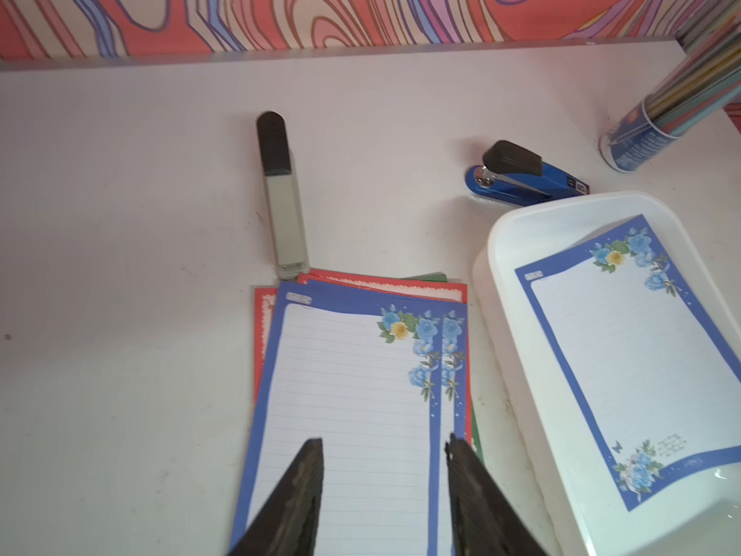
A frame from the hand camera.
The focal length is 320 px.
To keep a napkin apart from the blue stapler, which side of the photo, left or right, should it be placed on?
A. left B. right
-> A
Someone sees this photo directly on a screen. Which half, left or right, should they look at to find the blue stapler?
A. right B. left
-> A
